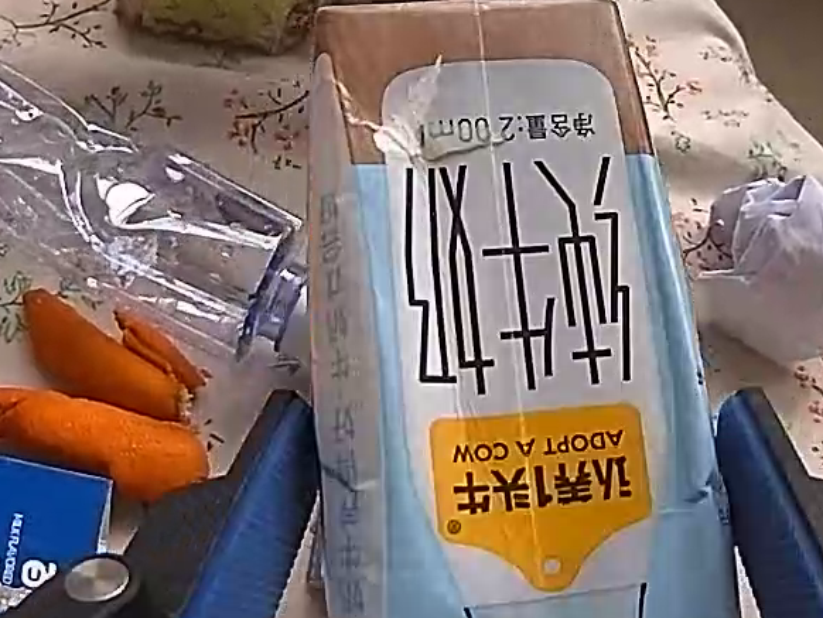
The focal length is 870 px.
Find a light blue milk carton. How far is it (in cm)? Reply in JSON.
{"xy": [532, 596], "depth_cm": 9.6}
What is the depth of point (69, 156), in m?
0.27
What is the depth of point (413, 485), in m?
0.10
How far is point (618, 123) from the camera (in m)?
0.12
